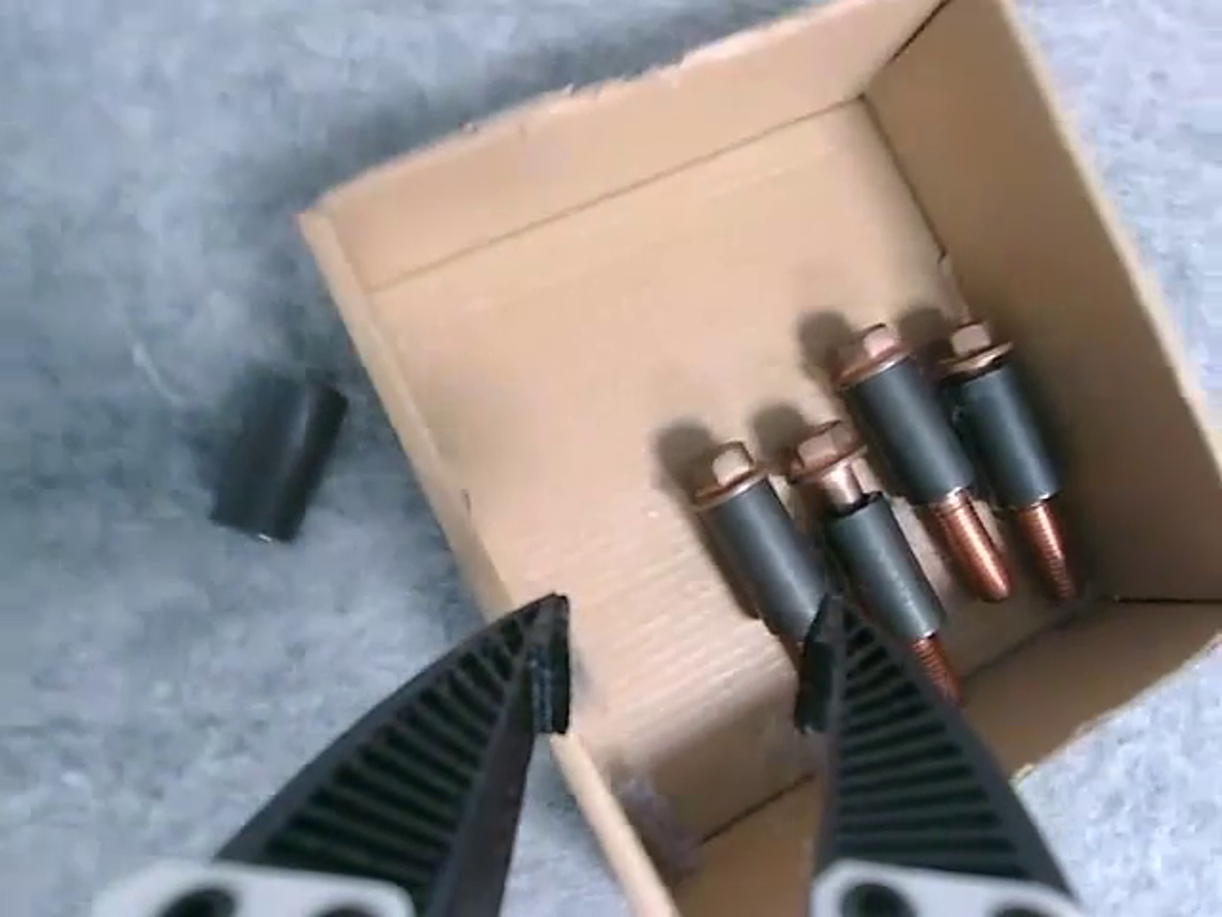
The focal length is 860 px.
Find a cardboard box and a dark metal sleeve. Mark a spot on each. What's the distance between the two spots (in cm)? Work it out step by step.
Cardboard box: at (608, 277), depth ≈ 21.3 cm
Dark metal sleeve: at (905, 430), depth ≈ 20.7 cm
Gap in the image plane ≈ 8.1 cm
Depth gap = 21.3 − 20.7 = 0.6 cm
Straight-line distance = √(gap in the image plane² + depth gap²) = √(8.1² + 0.6²) = 8.1 cm
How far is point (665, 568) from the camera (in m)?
0.207
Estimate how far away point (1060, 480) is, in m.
0.219
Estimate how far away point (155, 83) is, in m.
0.197
